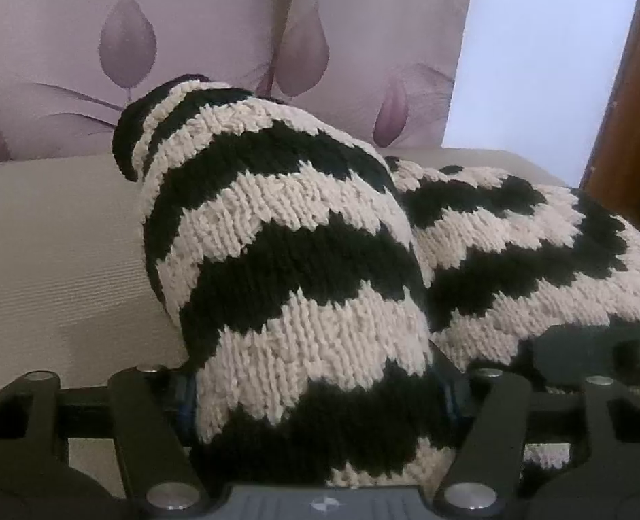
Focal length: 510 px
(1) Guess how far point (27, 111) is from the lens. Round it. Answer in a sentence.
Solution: The estimated depth of point (27, 111) from the camera is 14 inches.
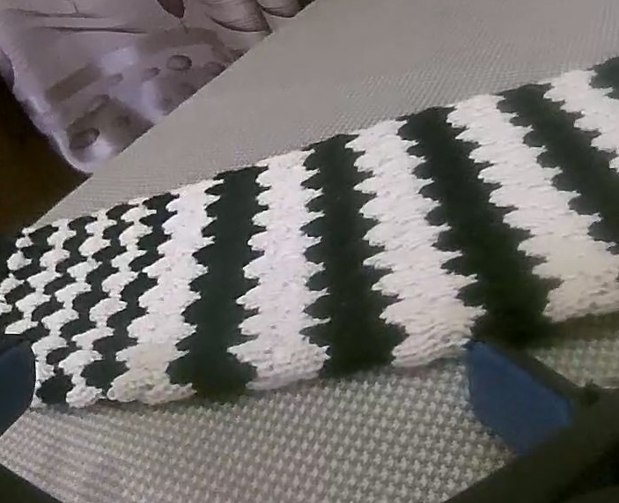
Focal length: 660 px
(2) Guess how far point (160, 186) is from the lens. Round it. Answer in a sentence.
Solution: The estimated depth of point (160, 186) from the camera is 12 inches.
